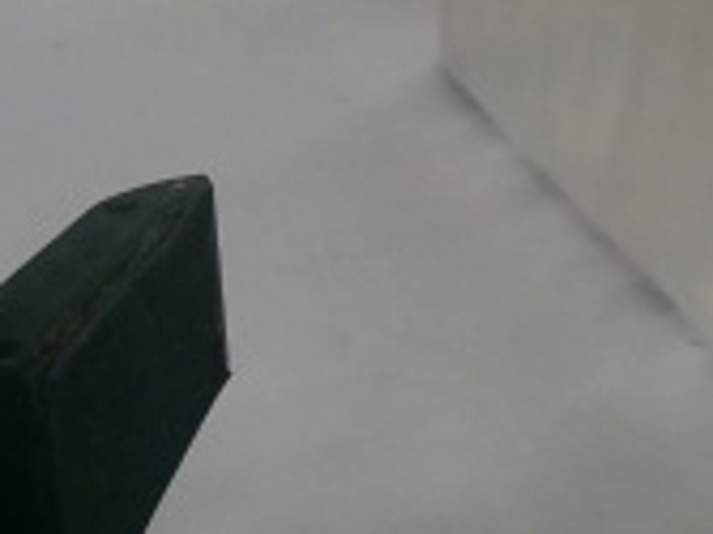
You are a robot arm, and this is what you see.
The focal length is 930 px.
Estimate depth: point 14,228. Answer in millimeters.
222 mm
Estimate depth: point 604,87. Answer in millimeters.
191 mm
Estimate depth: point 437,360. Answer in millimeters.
199 mm
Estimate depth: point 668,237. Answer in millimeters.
194 mm
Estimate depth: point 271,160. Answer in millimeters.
238 mm
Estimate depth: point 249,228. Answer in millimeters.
223 mm
